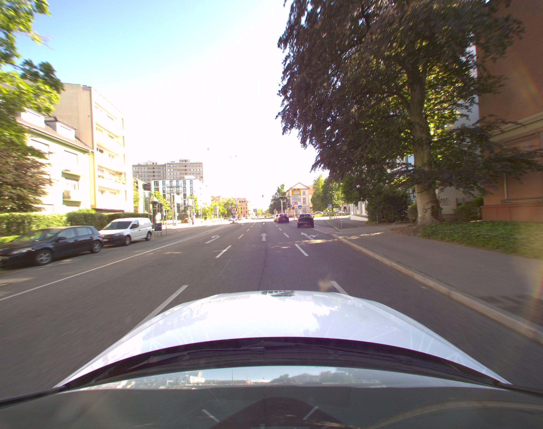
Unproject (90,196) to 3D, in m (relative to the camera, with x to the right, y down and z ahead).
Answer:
(-22.77, -2.05, 25.08)

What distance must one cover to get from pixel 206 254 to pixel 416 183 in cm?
1023

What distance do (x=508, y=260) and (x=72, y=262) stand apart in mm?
14843

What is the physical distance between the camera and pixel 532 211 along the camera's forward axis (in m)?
9.03

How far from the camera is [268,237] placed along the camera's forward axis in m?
13.8

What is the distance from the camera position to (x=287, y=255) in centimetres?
758

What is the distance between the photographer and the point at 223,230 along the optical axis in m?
21.4

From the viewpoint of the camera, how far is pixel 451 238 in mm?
8040

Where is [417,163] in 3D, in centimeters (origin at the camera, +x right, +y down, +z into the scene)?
(751, -261, 1075)

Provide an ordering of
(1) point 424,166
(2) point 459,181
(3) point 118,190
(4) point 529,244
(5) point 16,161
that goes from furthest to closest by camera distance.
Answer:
1. (3) point 118,190
2. (5) point 16,161
3. (1) point 424,166
4. (2) point 459,181
5. (4) point 529,244

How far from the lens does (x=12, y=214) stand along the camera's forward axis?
12076 millimetres

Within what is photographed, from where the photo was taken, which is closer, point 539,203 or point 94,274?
point 94,274

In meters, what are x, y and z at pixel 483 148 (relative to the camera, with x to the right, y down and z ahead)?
(8.97, -2.76, 8.77)

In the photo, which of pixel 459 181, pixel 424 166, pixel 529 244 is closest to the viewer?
pixel 529 244

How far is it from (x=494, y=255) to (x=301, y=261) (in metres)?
5.37

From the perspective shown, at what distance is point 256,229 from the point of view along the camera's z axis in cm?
2163

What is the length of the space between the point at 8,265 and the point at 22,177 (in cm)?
1005

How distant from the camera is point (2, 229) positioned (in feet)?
39.3

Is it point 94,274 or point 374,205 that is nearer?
point 94,274

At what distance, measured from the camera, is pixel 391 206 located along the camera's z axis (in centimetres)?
1811

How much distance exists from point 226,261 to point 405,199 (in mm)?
17558

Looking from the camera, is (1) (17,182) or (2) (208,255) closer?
(2) (208,255)

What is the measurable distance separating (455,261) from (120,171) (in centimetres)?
3904
